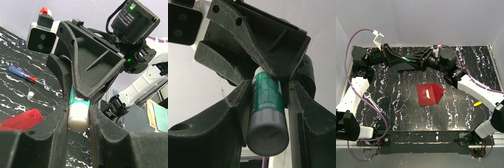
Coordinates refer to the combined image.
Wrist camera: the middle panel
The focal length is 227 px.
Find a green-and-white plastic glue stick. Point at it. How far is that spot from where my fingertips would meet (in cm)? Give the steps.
Where the fingertips would meet: at (269, 85), depth: about 14.9 cm
Green-and-white plastic glue stick: at (266, 110), depth: about 12.1 cm
Forward = object depth - fingertip depth = 12.1 - 14.9 = -2.8 cm
Right of the fingertips: about 0.0 cm
Down from the fingertips: about 1.1 cm
Straight-line distance = sqrt(forward^2 + right^2 + down^2) = sqrt((-2.8)^2 + 0.0^2 + 1.1^2) = 3.0 cm
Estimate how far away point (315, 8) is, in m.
0.632
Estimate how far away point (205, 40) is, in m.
0.235
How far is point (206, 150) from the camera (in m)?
0.061
